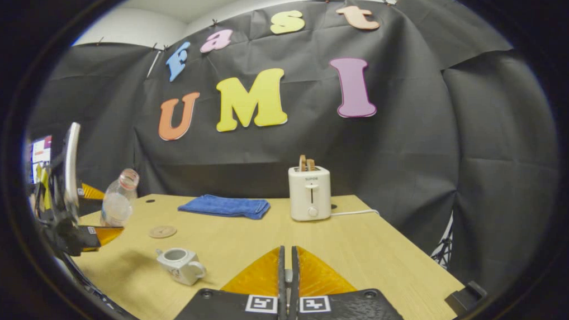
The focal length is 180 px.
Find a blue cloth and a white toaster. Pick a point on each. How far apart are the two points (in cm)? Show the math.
Blue cloth: at (208, 205), depth ≈ 64.9 cm
White toaster: at (310, 188), depth ≈ 51.3 cm
Difference across the image ≈ 40.0 cm
Depth difference = 64.9 - 51.3 = 13.6 cm
Distance = √(difference across the image² + depth difference²) = √(40.0² + 13.6²) = 42.2 cm
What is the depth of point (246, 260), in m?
0.32
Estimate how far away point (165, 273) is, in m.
0.22
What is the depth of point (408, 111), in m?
0.57
